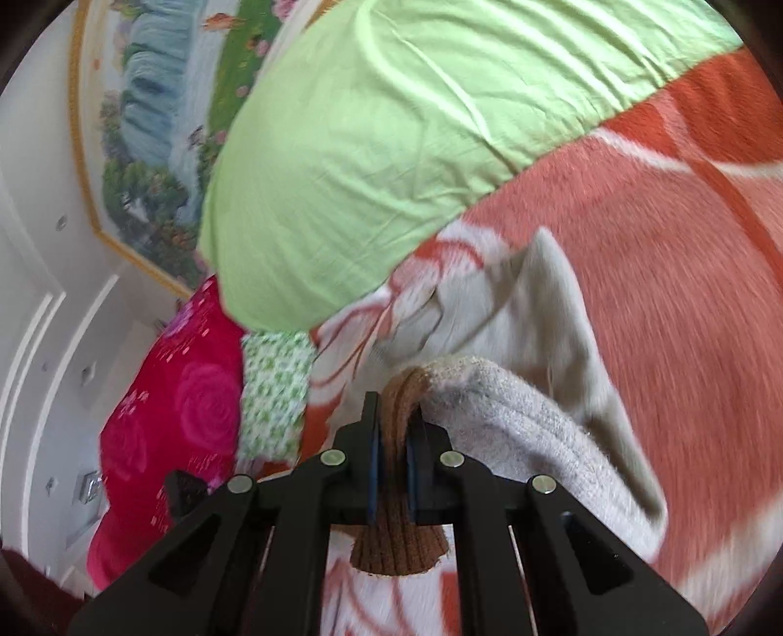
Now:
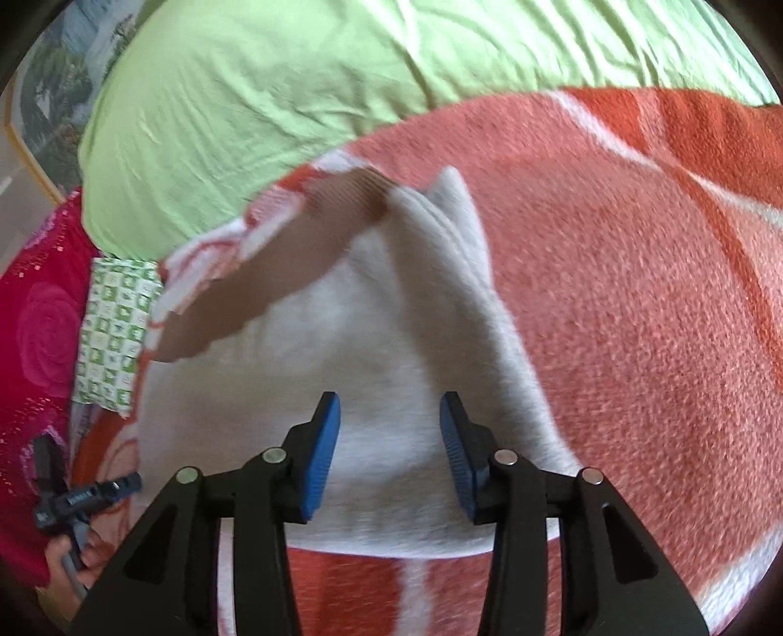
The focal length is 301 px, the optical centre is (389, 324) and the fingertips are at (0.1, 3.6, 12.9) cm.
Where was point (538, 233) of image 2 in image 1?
[613, 264]
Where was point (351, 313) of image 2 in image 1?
[504, 354]
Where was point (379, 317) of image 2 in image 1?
[522, 351]
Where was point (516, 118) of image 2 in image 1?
[577, 166]
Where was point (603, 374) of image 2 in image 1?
[669, 358]
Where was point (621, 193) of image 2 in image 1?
[665, 211]
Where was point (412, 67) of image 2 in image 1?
[490, 148]
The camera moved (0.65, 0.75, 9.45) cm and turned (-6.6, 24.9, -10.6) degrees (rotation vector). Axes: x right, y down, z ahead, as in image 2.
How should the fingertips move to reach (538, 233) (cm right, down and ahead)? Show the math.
In image 1: (613, 264)
Lens distortion: too large to triangulate
Estimated depth: about 17.1 cm
Right of the camera: about 9.6 cm
Down from the camera: about -5.9 cm
Offset = (right, down, depth) - fingertips = (9.6, -5.9, 17.1) - (0.1, 3.6, 12.9) = (9.5, -9.5, 4.2) cm
If I closed now, would that point be between the fingertips? no
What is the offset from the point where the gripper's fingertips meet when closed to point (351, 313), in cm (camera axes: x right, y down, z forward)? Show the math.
In image 1: (504, 354)
Lens distortion: too large to triangulate
Estimated depth: about 21.2 cm
Right of the camera = (x - centre x) * depth / focal length = (351 - 389) * 21.2 / 301 = -2.7 cm
Down from the camera = (y - centre y) * depth / focal length = (313 - 324) * 21.2 / 301 = -0.8 cm
Offset = (right, down, depth) - fingertips = (-2.7, -0.8, 21.2) - (0.1, 3.6, 12.9) = (-2.8, -4.4, 8.3) cm
If I closed now, would that point be between the fingertips? no
